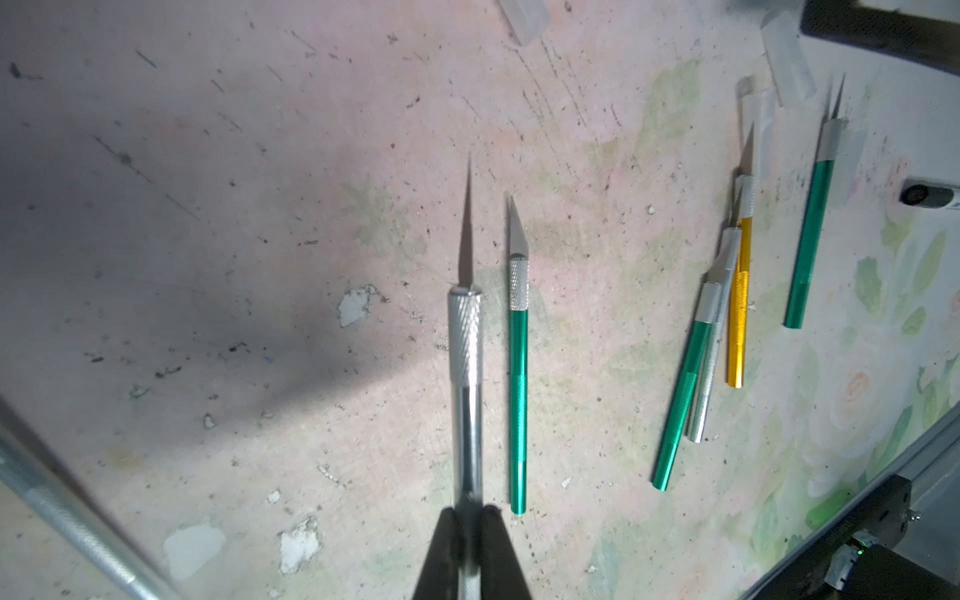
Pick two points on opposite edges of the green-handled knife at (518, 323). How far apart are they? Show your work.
Real span ≈ 12.8 cm
Edge pixels: (518, 215), (520, 514)
Span in pixels = √((520 - 518)² + (514 - 215)²) = 299 px
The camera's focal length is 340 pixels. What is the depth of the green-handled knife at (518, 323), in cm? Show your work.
Depth = focal length · real span / span in pixels = 340 · 12.8 / 299 = 14.6 cm
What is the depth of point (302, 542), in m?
0.133
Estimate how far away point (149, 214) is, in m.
0.098
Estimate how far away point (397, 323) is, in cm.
13.0
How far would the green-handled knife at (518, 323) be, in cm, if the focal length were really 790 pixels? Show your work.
Depth = focal length · real span / span in pixels = 790 · 12.8 / 299 = 33.8 cm
